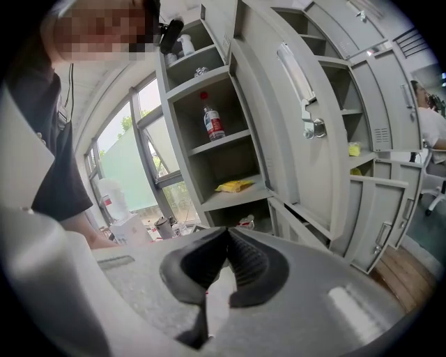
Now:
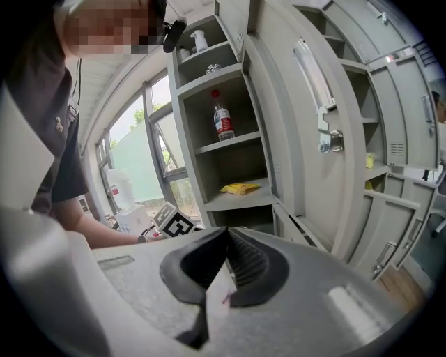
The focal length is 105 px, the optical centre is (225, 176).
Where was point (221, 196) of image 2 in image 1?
[216, 196]
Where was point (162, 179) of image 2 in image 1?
[155, 186]
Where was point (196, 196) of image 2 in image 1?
[193, 197]
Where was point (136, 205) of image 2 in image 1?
[130, 214]
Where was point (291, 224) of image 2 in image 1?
[288, 213]
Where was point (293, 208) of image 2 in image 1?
[288, 196]
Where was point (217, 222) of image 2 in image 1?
[216, 221]
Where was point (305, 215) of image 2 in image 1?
[300, 201]
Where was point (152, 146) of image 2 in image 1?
[142, 153]
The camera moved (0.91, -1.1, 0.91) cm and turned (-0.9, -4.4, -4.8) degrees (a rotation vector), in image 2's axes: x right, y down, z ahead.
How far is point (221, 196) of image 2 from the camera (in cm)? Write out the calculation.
In image 1: (216, 196)
Lens distortion: small
With the camera's turn undone = (216, 196) rotated by (0.9, 4.4, 4.8) degrees = (223, 194)
Shift in x = 223 − 221 = 2 px, too small to triangulate
Depth by eye ≈ 42.6 cm
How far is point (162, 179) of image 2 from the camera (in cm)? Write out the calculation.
In image 1: (155, 186)
Lens distortion: too large to triangulate
Depth by eye ≈ 132.6 cm
